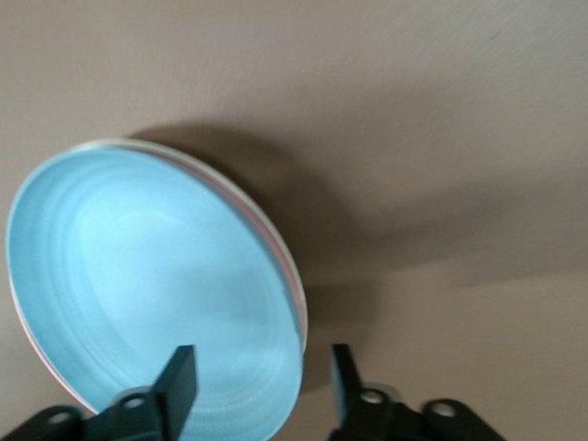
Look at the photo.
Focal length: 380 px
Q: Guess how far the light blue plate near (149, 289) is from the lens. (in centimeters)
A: 23.8 cm.
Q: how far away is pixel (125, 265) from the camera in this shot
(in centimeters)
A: 23.6 cm.
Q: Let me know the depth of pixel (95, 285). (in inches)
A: 9.8 in.
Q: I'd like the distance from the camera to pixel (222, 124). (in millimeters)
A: 203 mm.
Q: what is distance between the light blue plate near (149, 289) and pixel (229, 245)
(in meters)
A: 0.072 m.
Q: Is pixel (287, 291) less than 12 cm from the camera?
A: No.
